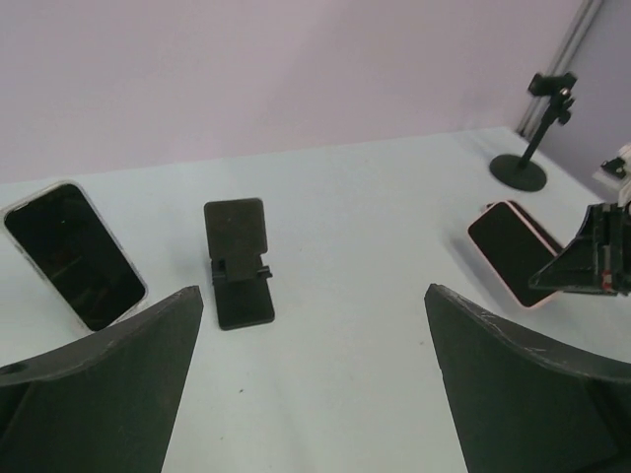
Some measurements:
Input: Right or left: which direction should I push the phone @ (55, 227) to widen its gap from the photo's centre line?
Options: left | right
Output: left
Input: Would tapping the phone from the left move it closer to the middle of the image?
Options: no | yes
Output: yes
